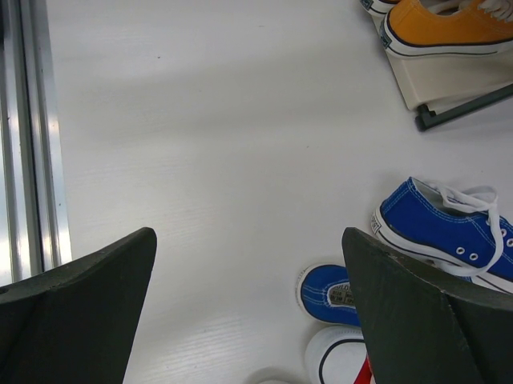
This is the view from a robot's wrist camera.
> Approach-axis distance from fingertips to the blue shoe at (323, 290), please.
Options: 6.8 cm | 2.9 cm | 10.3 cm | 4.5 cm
4.5 cm
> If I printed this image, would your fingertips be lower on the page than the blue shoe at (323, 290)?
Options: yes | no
no
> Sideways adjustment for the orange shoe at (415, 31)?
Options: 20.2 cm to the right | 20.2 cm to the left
20.2 cm to the right
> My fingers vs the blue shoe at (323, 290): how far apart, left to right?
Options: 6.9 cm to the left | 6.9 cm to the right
6.9 cm to the right
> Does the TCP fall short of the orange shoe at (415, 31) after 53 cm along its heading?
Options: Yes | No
No
